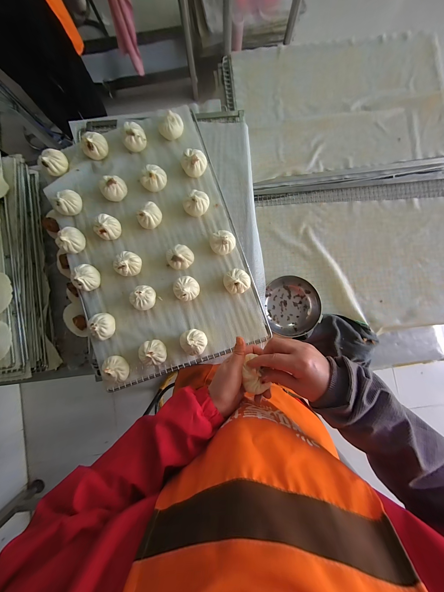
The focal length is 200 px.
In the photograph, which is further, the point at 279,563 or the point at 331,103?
the point at 331,103

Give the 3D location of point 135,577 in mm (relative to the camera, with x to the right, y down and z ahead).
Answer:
(-66, 214, 155)

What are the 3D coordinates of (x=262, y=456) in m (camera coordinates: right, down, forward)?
(0.046, 0.179, 0.228)

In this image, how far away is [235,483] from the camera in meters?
0.198

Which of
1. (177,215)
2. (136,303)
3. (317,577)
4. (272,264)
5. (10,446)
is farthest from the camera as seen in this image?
(10,446)

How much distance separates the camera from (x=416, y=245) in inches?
21.65

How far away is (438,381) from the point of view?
4.462 ft

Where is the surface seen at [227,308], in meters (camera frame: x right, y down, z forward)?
(0.013, 0.028, 0.468)

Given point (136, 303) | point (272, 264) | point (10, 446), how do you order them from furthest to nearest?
point (10, 446)
point (272, 264)
point (136, 303)

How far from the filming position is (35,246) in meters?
0.591

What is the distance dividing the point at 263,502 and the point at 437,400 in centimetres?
191.4

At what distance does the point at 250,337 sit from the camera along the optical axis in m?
0.461

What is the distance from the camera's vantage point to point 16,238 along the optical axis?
54.6 centimetres

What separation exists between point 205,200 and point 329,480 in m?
0.495

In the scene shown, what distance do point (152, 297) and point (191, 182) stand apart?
28.8 cm

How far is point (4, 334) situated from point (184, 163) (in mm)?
607

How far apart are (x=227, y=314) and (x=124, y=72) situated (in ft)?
5.861

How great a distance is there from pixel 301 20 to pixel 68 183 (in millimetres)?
1770

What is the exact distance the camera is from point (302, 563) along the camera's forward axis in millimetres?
141

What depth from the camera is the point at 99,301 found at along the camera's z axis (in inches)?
18.76

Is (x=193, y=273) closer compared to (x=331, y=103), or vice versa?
(x=193, y=273)

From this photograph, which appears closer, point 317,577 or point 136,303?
point 317,577

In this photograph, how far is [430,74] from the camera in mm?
576
